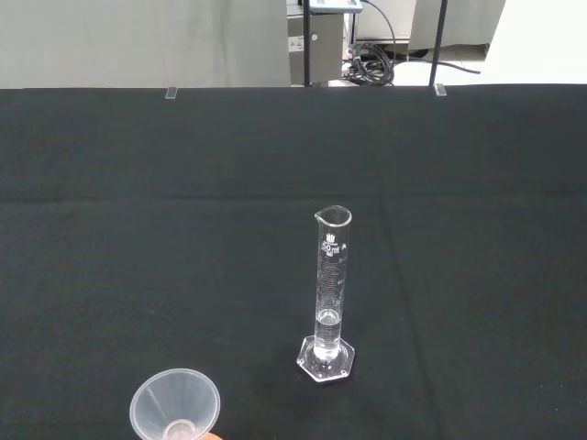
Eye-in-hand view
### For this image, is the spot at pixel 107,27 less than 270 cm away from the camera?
Yes.

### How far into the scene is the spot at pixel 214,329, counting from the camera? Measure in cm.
63 cm.

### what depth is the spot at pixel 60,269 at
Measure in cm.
70 cm.

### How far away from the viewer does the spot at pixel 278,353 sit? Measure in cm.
60 cm.

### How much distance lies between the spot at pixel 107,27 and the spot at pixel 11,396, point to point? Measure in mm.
1459 mm.

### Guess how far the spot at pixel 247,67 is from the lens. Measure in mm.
2037 mm.

